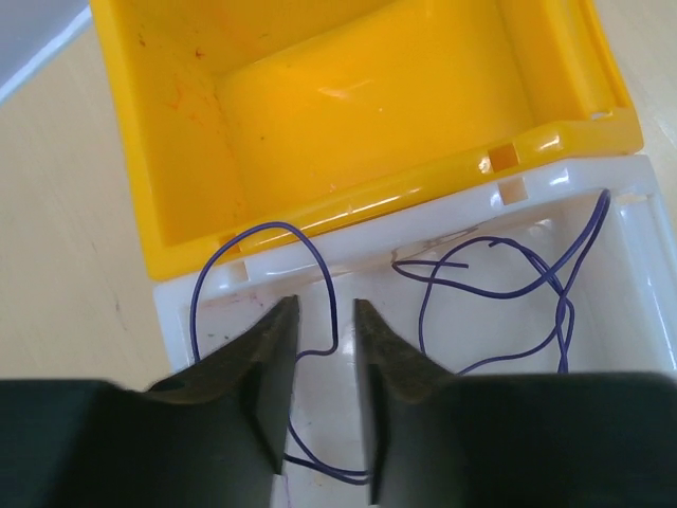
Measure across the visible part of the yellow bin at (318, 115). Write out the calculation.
Actual span: about 17.9 cm
Edge pixels: (123, 141), (605, 39)
Apparent span = sqrt((605 - 123)^2 + (141 - 39)^2) = 493 px
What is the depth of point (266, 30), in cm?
19.8
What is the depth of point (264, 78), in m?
0.218
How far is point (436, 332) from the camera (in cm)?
19.6
